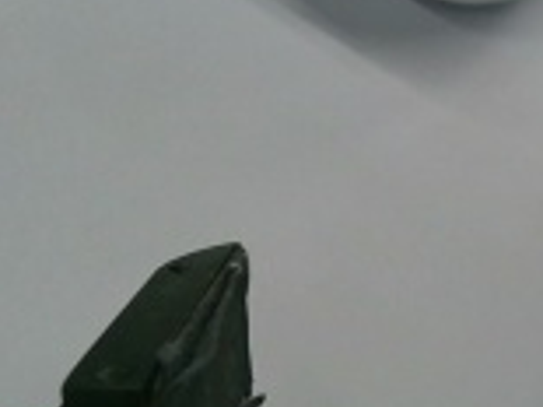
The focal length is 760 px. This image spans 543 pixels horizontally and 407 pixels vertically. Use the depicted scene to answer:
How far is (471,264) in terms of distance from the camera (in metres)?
0.201

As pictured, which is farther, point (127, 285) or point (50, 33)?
point (50, 33)

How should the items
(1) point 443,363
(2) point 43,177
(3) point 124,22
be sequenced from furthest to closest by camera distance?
(3) point 124,22 > (2) point 43,177 > (1) point 443,363

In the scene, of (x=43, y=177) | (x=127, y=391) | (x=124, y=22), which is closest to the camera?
(x=127, y=391)

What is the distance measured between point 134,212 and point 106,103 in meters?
0.045

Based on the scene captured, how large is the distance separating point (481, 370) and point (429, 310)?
0.069 feet

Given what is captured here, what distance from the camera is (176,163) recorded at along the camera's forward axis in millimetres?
234

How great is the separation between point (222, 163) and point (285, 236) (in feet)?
0.109

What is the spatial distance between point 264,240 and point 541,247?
76 mm

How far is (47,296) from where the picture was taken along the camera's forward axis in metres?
0.212

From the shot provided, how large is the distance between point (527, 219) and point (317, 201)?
0.197ft

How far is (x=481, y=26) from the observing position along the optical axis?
0.254 metres

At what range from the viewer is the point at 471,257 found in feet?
0.663

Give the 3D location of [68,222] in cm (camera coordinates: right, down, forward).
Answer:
(-5.5, 0.6, 22.6)

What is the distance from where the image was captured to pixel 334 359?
0.190 metres

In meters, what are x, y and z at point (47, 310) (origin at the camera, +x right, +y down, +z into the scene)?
(-0.057, 0.028, 0.209)

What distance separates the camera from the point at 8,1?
0.286 metres

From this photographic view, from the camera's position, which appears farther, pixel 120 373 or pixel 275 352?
pixel 275 352

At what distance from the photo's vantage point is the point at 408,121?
234 millimetres

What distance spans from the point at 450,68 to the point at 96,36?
0.388 ft

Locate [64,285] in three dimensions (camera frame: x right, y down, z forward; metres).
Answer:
(-0.053, 0.022, 0.213)

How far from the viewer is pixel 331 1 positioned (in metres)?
0.269

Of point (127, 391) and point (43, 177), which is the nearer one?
point (127, 391)
